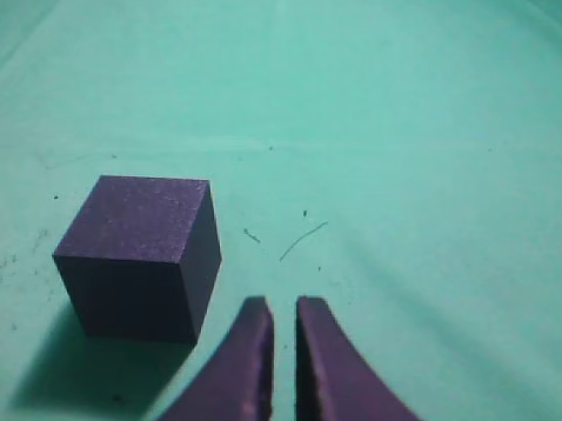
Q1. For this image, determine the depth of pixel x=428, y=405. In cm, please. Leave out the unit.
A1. 25.1

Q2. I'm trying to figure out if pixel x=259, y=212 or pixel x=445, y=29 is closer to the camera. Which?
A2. pixel x=259, y=212

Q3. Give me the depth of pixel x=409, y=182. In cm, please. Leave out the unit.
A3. 35.7

